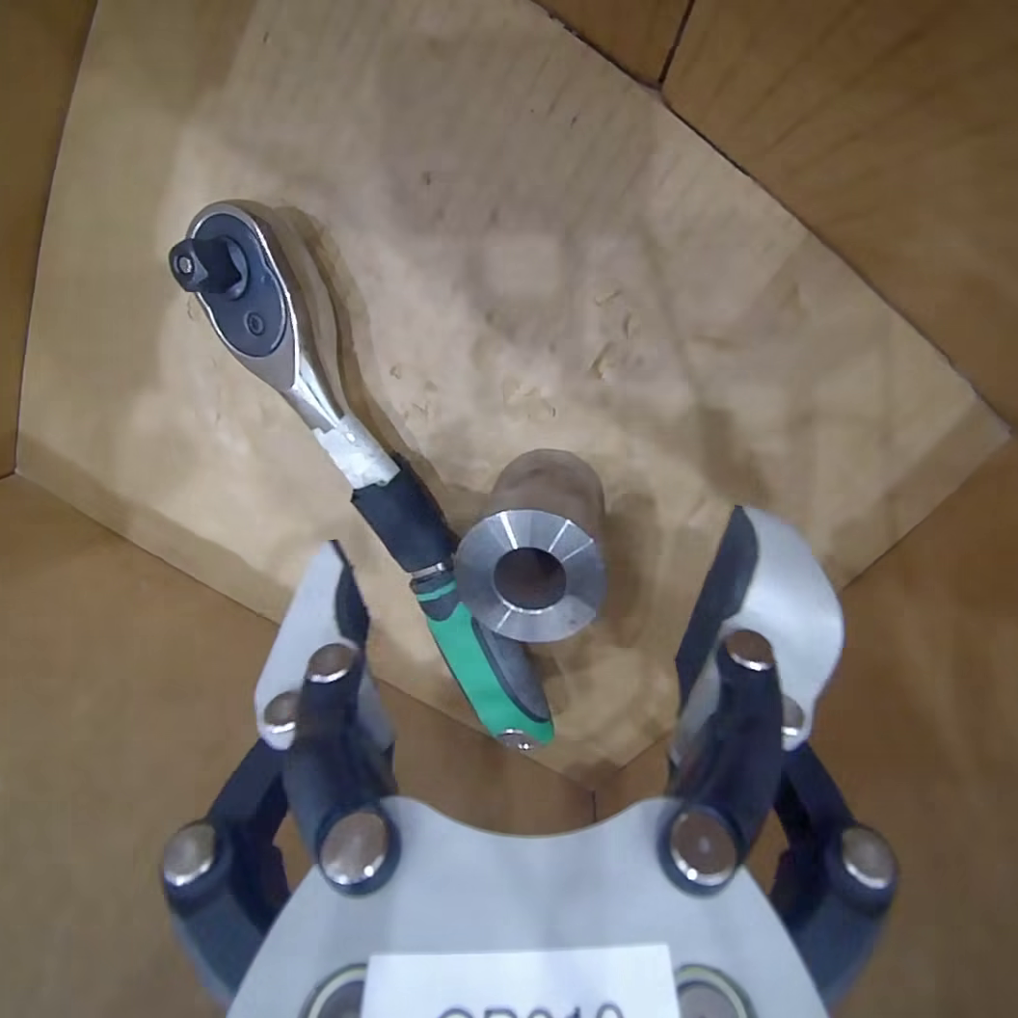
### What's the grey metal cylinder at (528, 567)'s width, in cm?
Something like 3.6 cm.

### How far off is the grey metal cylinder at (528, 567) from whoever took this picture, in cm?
It's about 12.6 cm away.

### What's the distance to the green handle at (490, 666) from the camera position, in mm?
I'd estimate 170 mm.

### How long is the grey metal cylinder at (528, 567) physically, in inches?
Probably 2.3 in.

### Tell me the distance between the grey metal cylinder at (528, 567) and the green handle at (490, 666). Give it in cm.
Straight line: 6.3 cm.

